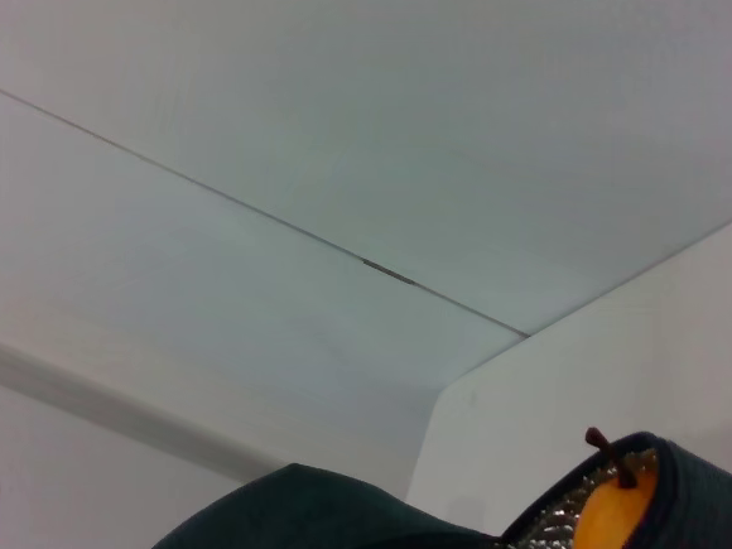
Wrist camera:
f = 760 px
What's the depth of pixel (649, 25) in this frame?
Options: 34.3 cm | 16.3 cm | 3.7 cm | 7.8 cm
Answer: 34.3 cm
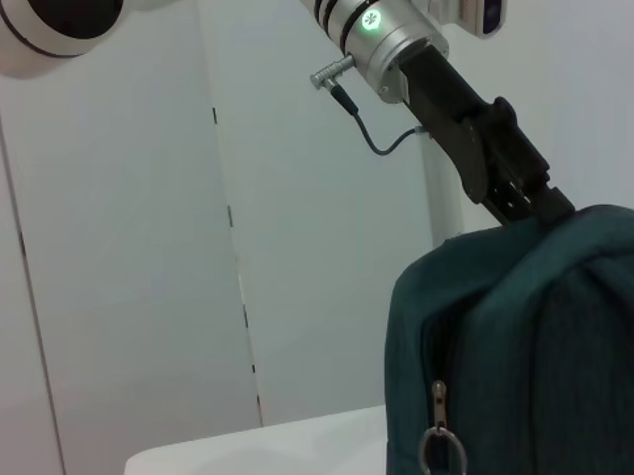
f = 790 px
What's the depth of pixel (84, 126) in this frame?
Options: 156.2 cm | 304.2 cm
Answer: 156.2 cm
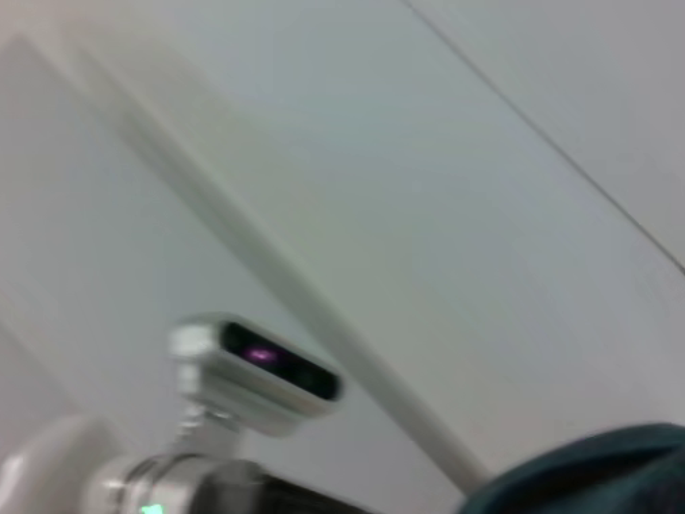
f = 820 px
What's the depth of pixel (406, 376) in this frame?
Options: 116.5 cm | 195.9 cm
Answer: 116.5 cm
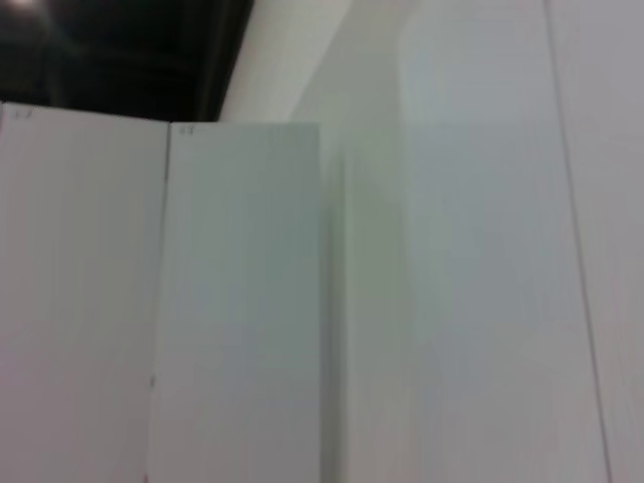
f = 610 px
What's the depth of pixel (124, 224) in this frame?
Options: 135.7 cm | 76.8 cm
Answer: 135.7 cm
